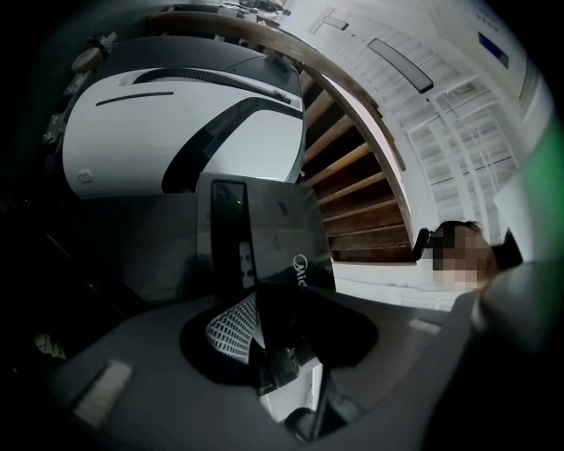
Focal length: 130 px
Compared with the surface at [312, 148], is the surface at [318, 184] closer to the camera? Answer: No.
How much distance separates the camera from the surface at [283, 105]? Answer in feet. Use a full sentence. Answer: In this image, the depth of the surface at [283, 105] is roughly 1.2 ft.
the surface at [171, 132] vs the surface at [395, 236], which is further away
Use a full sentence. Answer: Of the surface at [171, 132] and the surface at [395, 236], the camera is farther from the surface at [395, 236].
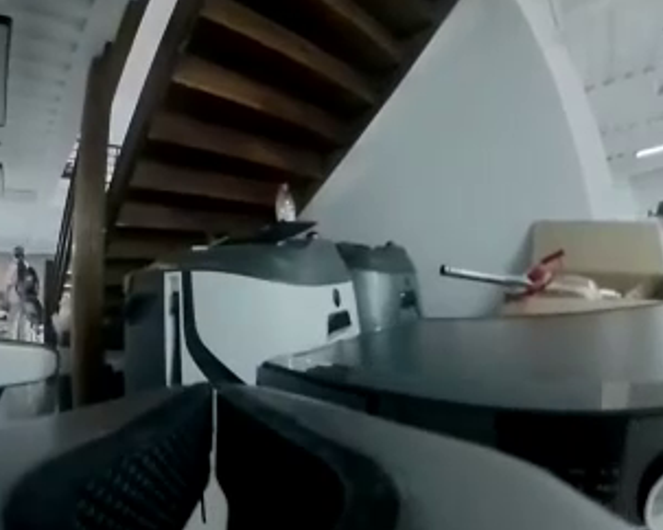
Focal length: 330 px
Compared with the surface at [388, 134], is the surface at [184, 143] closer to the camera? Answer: Yes.
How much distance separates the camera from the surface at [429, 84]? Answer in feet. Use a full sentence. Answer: In this image, the depth of the surface at [429, 84] is roughly 5.6 ft.
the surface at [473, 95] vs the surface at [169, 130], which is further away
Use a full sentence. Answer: Of the surface at [473, 95] and the surface at [169, 130], the camera is farther from the surface at [473, 95].
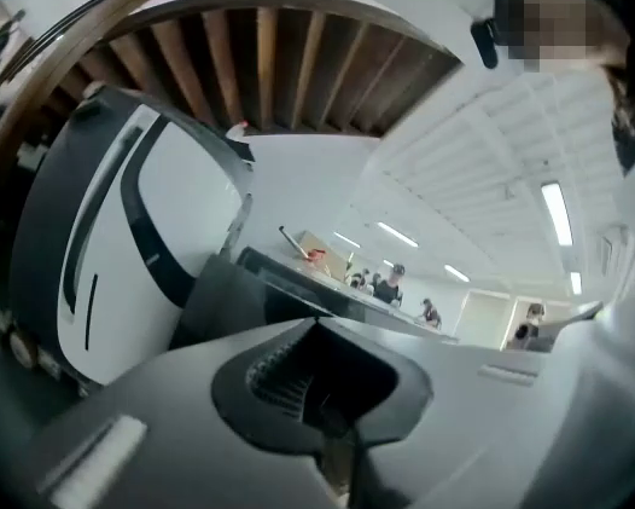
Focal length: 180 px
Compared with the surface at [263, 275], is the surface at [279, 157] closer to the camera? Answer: No.
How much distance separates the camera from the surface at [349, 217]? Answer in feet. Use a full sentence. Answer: In this image, the depth of the surface at [349, 217] is roughly 15.5 ft.
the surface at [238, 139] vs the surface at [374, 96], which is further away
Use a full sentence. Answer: Of the surface at [238, 139] and the surface at [374, 96], the camera is farther from the surface at [374, 96].
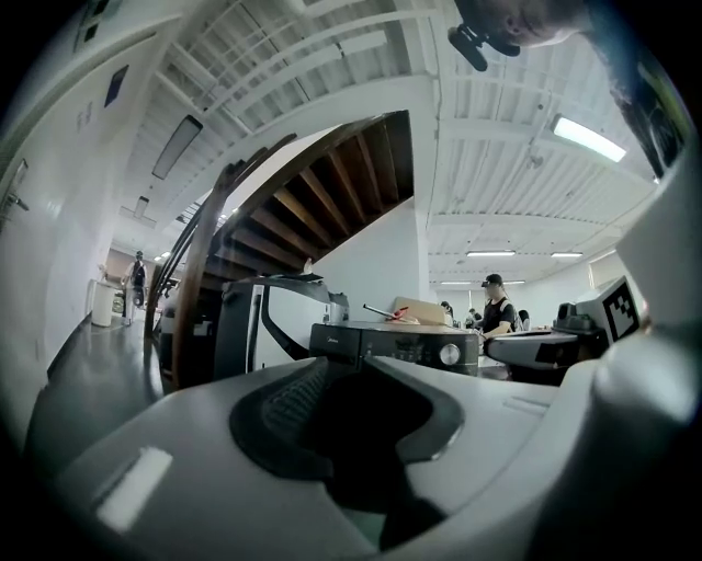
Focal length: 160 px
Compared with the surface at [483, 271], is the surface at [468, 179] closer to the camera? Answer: Yes.
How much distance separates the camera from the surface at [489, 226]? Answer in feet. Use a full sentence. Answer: In this image, the depth of the surface at [489, 226] is roughly 8.3 ft.
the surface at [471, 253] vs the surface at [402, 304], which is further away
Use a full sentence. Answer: Of the surface at [471, 253] and the surface at [402, 304], the camera is farther from the surface at [471, 253].
